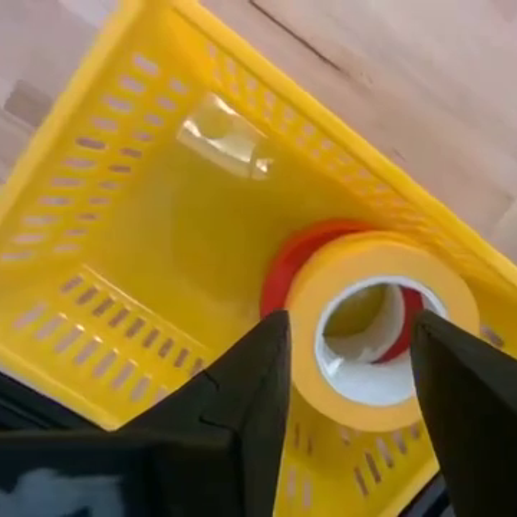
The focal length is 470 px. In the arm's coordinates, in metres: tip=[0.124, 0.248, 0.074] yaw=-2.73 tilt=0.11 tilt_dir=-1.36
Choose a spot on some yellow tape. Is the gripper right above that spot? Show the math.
Yellow tape: pixel (379, 338)
Where the gripper would land: (347, 292)
Gap right in the picture ~ 0.016 m
Gap up in the picture ~ -0.029 m
Picture right, in the arm's axes = (cos(yaw), sin(yaw)) = (cos(-2.73), sin(-2.73)) = (-0.916, -0.400)
Picture up, in the arm's axes = (-sin(yaw), cos(yaw)) = (0.400, -0.916)
Move = gap right * picture right + gap up * picture up = 0.016 * (-0.916, -0.400) + (-0.029) * (0.400, -0.916) = (-0.026, 0.020) m
Goal = tip + move = (0.124, 0.248) + (-0.026, 0.020) = (0.098, 0.268) m
Length of the move = sqrt((-0.026)**2 + 0.020**2) = 0.033 m
Lined up (within 0.02 m)? 0.033 >= 0.02, so no
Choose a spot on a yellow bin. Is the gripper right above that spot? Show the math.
Yellow bin: pixel (147, 259)
Where the gripper would land: (347, 292)
Gap right in the picture ~ -0.075 m
Gap up in the picture ~ -0.002 m
Picture right, in the arm's axes = (cos(yaw), sin(yaw)) = (cos(-2.73), sin(-2.73)) = (-0.916, -0.400)
Picture up, in the arm's axes = (-sin(yaw), cos(yaw)) = (0.400, -0.916)
Move = gap right * picture right + gap up * picture up = -0.075 * (-0.916, -0.400) + (-0.002) * (0.400, -0.916) = (0.068, 0.032) m
Goal = tip + move = (0.124, 0.248) + (0.068, 0.032) = (0.192, 0.280) m
Length of the move = sqrt(0.068**2 + 0.032**2) = 0.075 m
Lined up (within 0.02 m)? 0.075 >= 0.02, so no
